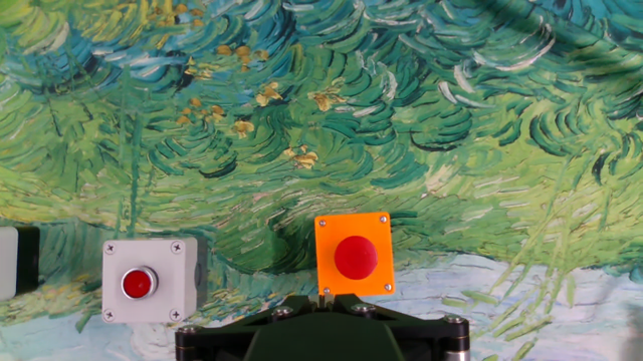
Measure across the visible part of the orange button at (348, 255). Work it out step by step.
Actual span ≈ 7.1 cm
Opposite edges: (317, 257), (392, 253)
Span in the image = √((392 − 317)² + (257 − 253)²) = 75 px
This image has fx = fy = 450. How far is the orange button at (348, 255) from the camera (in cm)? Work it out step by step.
Depth = focal length × actual span / span in the image = 450 × 7.1 / 75 = 42.6 cm
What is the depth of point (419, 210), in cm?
49.7
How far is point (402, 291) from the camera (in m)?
0.492
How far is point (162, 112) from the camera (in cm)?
50.5
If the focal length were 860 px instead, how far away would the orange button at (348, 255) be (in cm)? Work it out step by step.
Depth = focal length × actual span / span in the image = 860 × 7.1 / 75 = 81.4 cm
